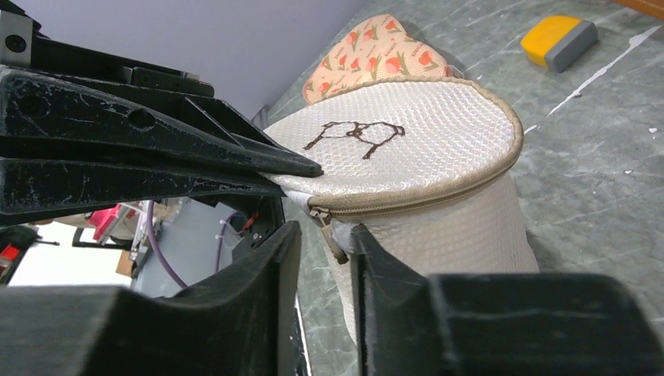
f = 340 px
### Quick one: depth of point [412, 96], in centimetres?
22 cm

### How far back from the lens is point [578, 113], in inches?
11 in

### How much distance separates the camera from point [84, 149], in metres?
0.13 m

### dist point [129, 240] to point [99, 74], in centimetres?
153 cm

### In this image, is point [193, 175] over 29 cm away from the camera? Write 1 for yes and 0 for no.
0

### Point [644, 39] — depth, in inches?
11 in

